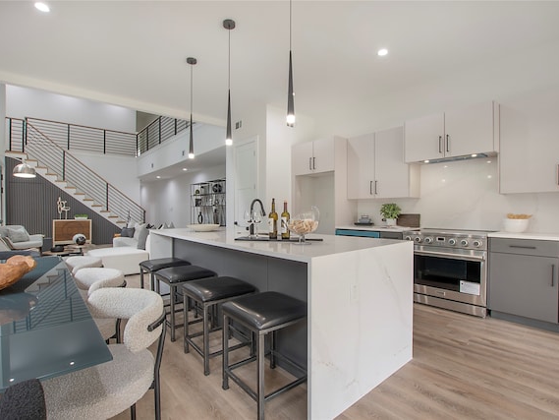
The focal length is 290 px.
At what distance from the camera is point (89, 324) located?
1011 mm

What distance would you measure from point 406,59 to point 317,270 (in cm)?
314

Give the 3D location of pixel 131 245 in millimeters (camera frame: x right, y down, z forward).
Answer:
(-3339, 795, 6588)

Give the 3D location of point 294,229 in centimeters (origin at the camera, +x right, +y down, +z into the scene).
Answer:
(11, 14, 210)

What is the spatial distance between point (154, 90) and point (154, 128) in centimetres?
664

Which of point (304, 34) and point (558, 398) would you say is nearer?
point (558, 398)

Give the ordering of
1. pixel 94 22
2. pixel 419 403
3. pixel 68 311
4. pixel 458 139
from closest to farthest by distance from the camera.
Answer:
pixel 68 311
pixel 419 403
pixel 94 22
pixel 458 139

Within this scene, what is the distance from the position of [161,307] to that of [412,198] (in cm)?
381

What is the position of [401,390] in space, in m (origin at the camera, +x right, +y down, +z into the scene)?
(0.78, 1.16, 1.87)

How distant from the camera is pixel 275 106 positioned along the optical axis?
16.2ft

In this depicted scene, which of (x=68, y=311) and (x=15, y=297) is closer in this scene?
(x=68, y=311)

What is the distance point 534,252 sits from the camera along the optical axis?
2.79m

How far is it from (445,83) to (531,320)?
9.69ft

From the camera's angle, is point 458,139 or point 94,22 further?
point 458,139

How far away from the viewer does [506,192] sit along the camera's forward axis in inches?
125

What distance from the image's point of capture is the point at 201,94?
4.49m

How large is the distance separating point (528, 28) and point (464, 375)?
3249 mm

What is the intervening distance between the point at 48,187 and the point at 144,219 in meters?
3.27

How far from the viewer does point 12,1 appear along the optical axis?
8.22ft

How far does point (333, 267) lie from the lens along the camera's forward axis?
62.0 inches

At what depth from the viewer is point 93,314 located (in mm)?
1441

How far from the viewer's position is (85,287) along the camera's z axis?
213cm

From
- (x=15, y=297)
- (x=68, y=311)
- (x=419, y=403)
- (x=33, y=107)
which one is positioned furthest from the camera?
(x=33, y=107)
